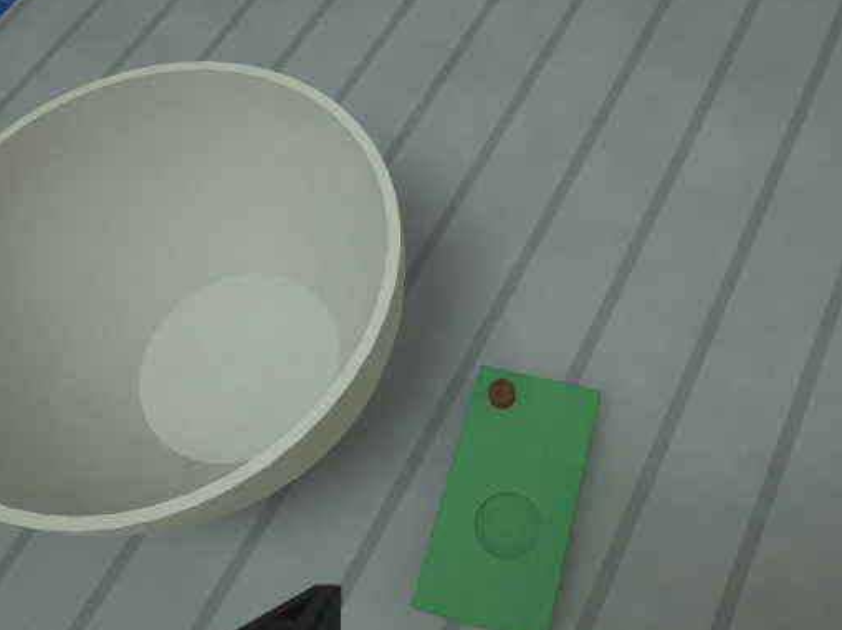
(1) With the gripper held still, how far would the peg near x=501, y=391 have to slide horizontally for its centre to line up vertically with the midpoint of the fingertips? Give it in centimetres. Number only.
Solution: 10.1
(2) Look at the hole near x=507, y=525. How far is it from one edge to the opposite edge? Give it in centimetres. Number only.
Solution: 2.5
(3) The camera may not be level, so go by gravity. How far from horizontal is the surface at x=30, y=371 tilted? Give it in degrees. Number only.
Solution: 61
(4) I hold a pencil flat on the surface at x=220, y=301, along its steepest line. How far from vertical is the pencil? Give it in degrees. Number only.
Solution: 90
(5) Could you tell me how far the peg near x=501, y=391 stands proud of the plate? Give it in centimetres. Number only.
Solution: 0.6
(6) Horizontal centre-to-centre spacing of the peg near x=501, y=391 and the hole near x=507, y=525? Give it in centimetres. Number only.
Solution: 5.1
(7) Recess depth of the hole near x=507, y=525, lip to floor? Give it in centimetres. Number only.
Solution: 0.3
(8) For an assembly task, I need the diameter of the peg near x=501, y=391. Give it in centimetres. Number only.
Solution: 1.1
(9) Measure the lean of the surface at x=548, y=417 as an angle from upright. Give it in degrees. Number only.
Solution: 90
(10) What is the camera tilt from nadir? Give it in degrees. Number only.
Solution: 28
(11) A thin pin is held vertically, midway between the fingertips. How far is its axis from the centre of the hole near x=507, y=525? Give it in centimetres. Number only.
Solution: 5.3
